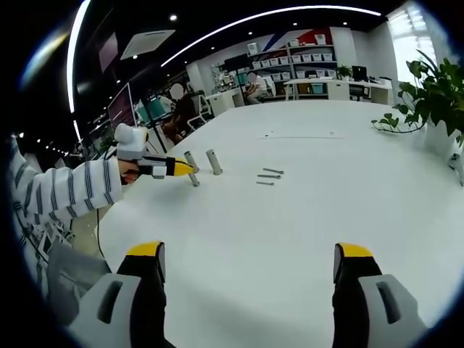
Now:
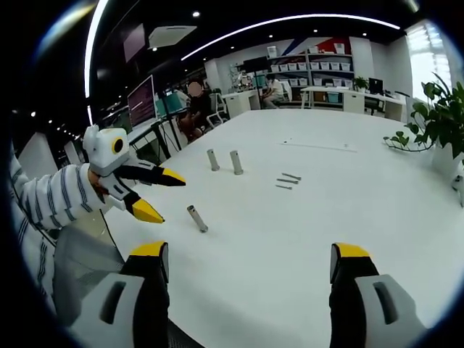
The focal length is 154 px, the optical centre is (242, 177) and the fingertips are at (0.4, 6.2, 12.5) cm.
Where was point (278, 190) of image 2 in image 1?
[260, 187]
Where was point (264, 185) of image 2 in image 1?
[245, 183]
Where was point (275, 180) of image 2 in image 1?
[256, 176]
